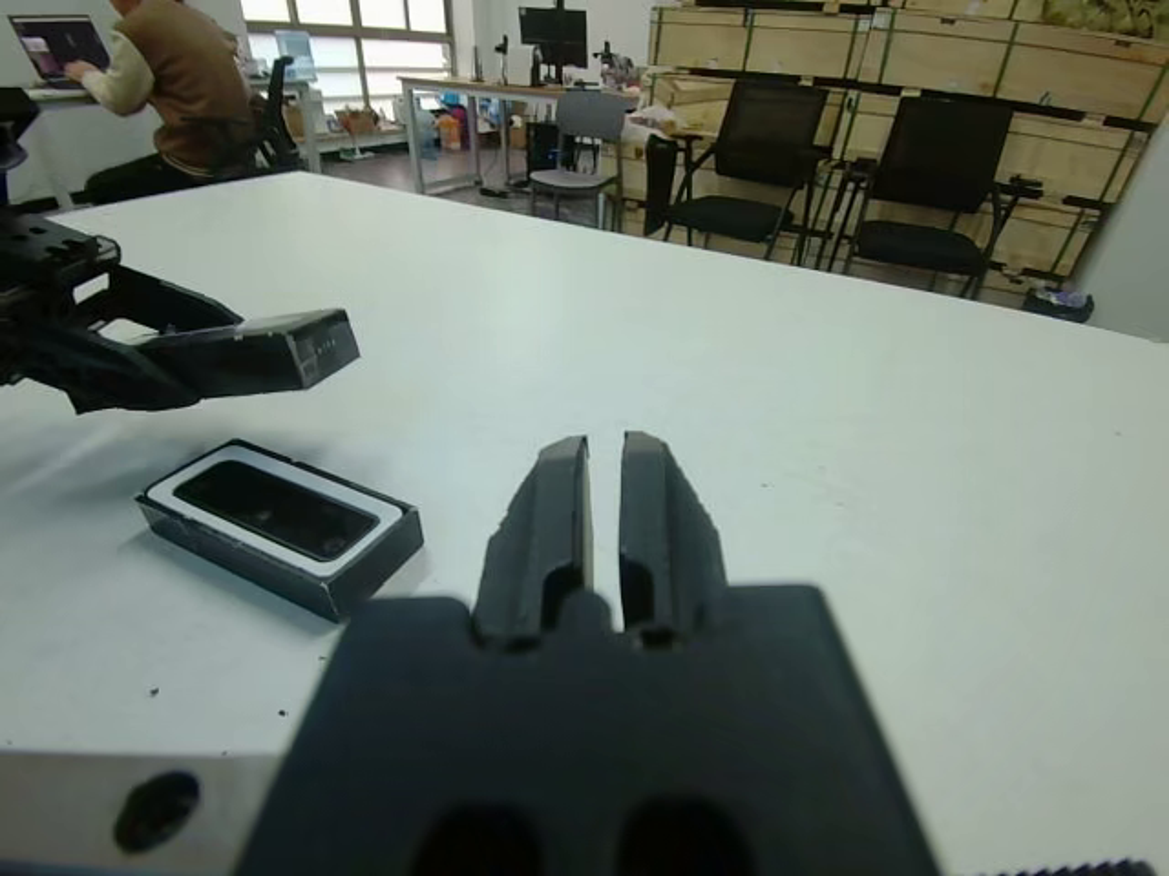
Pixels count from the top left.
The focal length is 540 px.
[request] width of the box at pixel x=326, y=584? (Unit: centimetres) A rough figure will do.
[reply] Roughly 5 centimetres
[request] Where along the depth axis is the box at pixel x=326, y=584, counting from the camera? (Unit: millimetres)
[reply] Roughly 191 millimetres
